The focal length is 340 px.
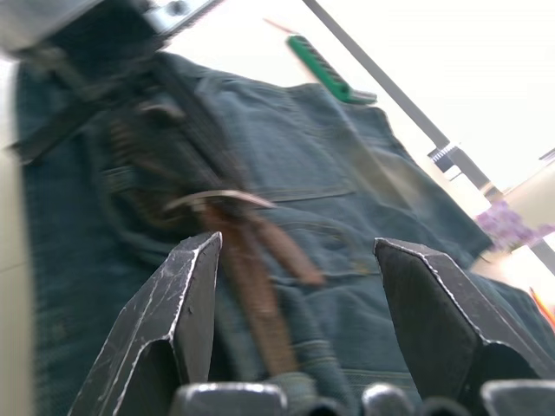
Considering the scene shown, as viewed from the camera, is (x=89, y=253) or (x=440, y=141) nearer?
(x=89, y=253)

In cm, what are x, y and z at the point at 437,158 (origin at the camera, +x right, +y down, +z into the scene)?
(34.4, -10.7, 73.3)

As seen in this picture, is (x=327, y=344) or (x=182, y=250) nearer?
(x=182, y=250)

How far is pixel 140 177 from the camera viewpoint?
16.0 centimetres

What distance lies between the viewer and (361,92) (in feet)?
1.687

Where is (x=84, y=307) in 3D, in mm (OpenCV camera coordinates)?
(-74, 38, 128)

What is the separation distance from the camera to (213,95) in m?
0.292

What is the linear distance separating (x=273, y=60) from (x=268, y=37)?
0.224 ft

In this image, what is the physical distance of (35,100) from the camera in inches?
6.67

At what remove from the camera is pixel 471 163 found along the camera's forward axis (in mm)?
689

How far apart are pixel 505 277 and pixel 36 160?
1.633 ft

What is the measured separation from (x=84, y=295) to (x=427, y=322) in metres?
0.122

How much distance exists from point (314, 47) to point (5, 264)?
0.503 m

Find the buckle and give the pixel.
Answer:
(218, 198)

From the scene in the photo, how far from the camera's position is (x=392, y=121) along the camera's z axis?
574mm

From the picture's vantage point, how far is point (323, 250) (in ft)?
0.797

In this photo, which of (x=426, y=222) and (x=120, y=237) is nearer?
(x=120, y=237)

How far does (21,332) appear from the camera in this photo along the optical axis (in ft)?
0.381
